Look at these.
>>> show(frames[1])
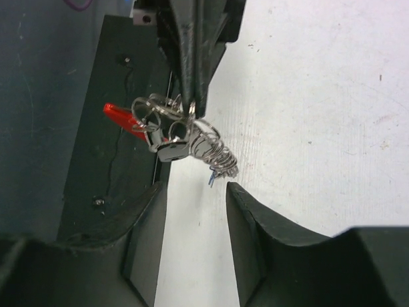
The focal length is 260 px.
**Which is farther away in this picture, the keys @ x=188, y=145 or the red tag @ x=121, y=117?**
The red tag

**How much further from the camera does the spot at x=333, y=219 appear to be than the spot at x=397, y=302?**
15.1 inches

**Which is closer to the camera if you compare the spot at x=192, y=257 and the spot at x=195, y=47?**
The spot at x=195, y=47

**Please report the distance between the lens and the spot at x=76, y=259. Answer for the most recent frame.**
1.7 inches

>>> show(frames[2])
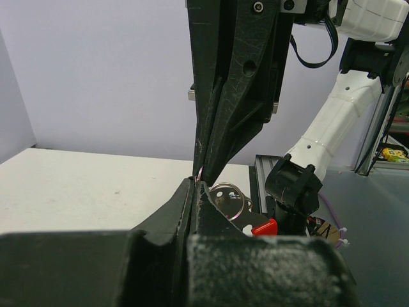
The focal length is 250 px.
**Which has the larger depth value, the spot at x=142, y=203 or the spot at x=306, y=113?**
The spot at x=306, y=113

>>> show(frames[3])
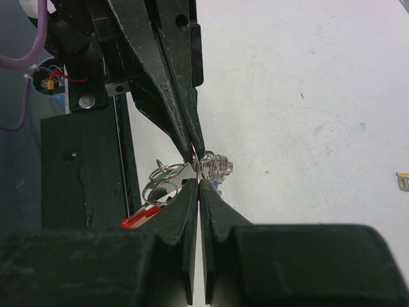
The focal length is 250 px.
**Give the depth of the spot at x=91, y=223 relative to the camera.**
15.7 inches

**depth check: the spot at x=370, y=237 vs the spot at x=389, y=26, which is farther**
The spot at x=389, y=26

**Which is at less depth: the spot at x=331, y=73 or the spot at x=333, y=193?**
The spot at x=333, y=193

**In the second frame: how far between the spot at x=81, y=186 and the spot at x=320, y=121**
21.8 inches

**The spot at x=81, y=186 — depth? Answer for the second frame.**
24.4 inches

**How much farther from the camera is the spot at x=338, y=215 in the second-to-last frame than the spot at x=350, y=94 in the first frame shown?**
3.6 inches

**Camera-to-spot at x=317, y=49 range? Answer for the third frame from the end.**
18.7 inches

